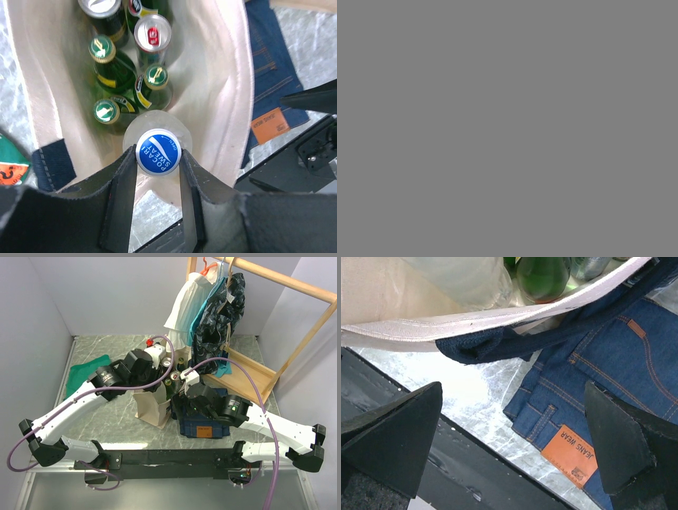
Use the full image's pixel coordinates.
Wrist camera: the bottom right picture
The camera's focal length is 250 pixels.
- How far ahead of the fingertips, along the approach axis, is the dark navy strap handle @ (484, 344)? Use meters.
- 0.010 m
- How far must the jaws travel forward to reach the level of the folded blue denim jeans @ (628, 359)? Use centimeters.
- 12.8 cm
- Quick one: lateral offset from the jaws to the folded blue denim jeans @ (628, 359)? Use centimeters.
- Right by 14.9 cm
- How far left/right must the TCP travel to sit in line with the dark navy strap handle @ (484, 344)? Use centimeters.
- Left by 1.4 cm
